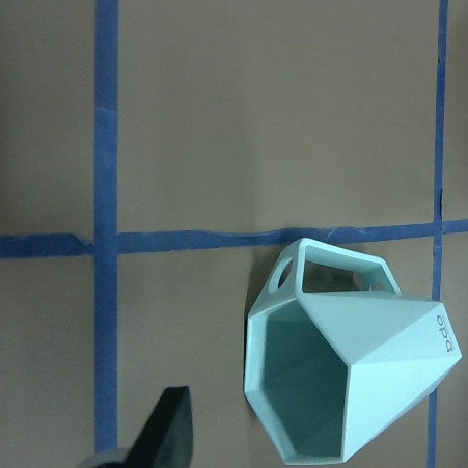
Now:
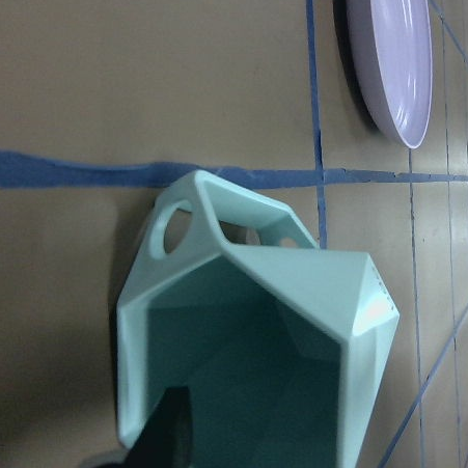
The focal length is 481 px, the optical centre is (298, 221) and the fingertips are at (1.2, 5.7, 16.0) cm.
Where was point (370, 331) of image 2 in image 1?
[398, 365]
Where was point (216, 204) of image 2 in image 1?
[321, 258]
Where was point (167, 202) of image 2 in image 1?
[285, 256]
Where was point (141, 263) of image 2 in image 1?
[263, 293]
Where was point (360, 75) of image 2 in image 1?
out of view
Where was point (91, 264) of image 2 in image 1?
[236, 290]
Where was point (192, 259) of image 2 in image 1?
[283, 298]
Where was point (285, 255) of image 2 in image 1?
[348, 302]
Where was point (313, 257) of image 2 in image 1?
[369, 306]
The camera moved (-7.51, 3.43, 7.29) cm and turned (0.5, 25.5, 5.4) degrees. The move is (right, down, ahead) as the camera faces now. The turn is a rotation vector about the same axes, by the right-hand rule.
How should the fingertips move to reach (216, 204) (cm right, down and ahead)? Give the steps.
Match in image 1: (321, 258)
Lens distortion: small
With the camera's turn undone = (321, 258) rotated by (-0.5, -25.5, -5.4) degrees = (101, 274)
Disparity in x = 101 - 216 = -115 px
Pixels from centre = 101 - 298 = -197 px
Depth = (focal length × move right - pixels from centre × move ahead) / disparity = (481 × (-7.51) - (-197) × 7.29) / (-115) = (-3612.31 - (-1436.13)) / (-115) = -2176.18 / (-115) = 18.9 cm
Right of the camera = (x - centre x) × depth / focal length = (216 - 298) × 18.9 / 481 = -3.2 cm
Down from the camera = (y - centre y) × depth / focal length = (204 - 221) × 18.9 / 481 = -0.7 cm
From the fingertips = (right, down, depth) - fingertips = (-3.2, -0.7, 18.9) - (1.2, 5.7, 16.0) = (-4.4, -6.4, 2.9) cm
If I closed now, would that point be between the fingertips? no
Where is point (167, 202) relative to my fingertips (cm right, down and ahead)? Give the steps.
Match in image 1: (285, 256)
Lens distortion: small
With the camera's turn undone = (285, 256) rotated by (-0.5, -25.5, -5.4) degrees = (57, 277)
Disparity in x = 57 - 167 = -110 px
Pixels from centre = 57 - 298 = -241 px
Depth = (focal length × move right - pixels from centre × move ahead) / disparity = (481 × (-7.51) - (-241) × 7.29) / (-110) = (-3612.31 - (-1756.89)) / (-110) = -1855.42 / (-110) = 16.9 cm
Right of the camera = (x - centre x) × depth / focal length = (167 - 298) × 16.9 / 481 = -4.6 cm
Down from the camera = (y - centre y) × depth / focal length = (202 - 221) × 16.9 / 481 = -0.7 cm
From the fingertips = (right, down, depth) - fingertips = (-4.6, -0.7, 16.9) - (1.2, 5.7, 16.0) = (-5.8, -6.4, 0.9) cm
If I closed now, would that point be between the fingertips? no
